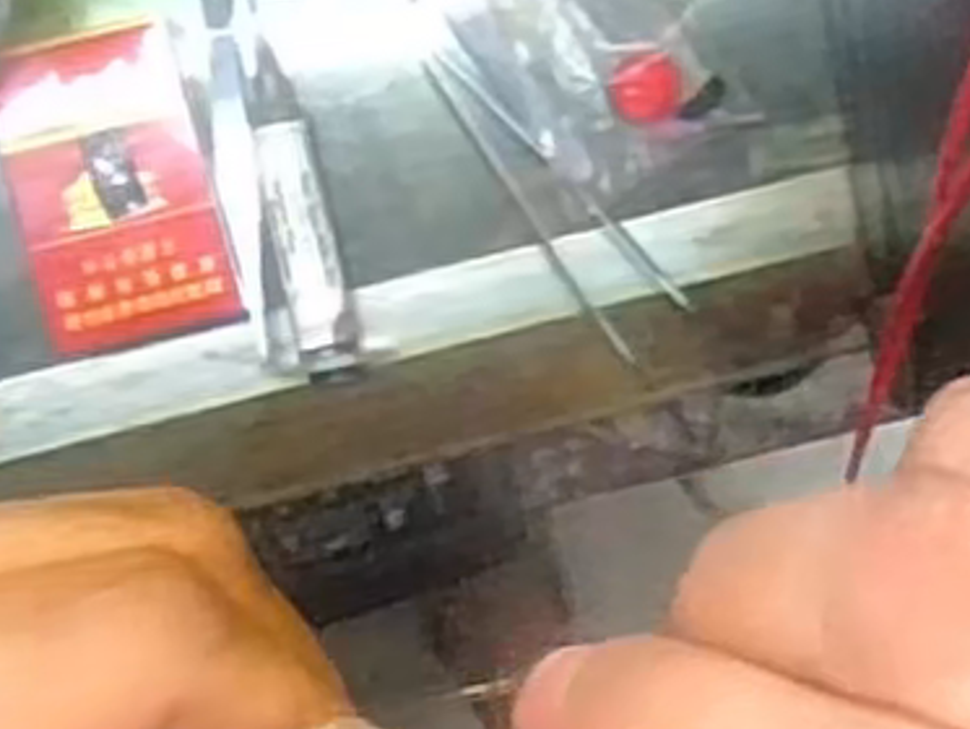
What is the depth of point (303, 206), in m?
0.507
